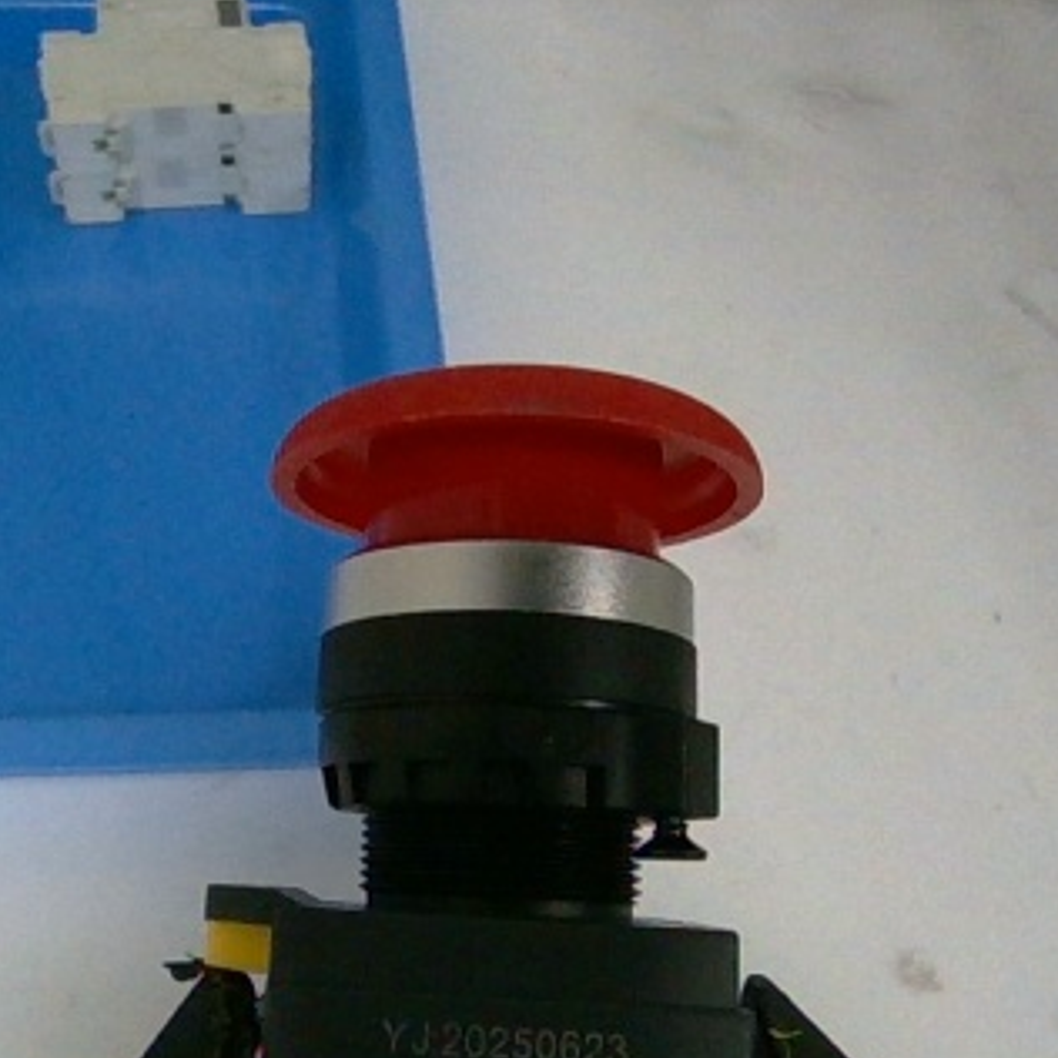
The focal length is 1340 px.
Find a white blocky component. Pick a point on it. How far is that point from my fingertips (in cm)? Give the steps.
Where the fingertips would meet: pixel (464, 971), depth ≈ 10.2 cm
White blocky component: pixel (182, 102), depth ≈ 37.1 cm
Forward = object depth - fingertip depth = 37.1 - 10.2 = 26.9 cm
Right of the fingertips ≈ -5.5 cm
Down from the fingertips ≈ -18.5 cm
Total distance = √(forward² + right² + down²) = √(26.9² + (-5.5)² + (-18.5)²) = 33.1 cm
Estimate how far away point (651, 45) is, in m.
0.460
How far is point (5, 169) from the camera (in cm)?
40.9
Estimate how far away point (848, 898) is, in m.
0.299
